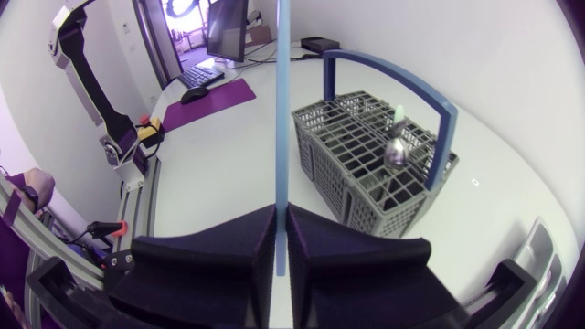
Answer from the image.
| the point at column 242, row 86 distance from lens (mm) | 764 |
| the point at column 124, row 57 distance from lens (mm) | 1884 |
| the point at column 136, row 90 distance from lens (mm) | 2176 |
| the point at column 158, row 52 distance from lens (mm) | 3182 |
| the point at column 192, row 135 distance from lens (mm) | 557 |
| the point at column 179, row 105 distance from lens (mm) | 752 |
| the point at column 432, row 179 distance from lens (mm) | 166 |
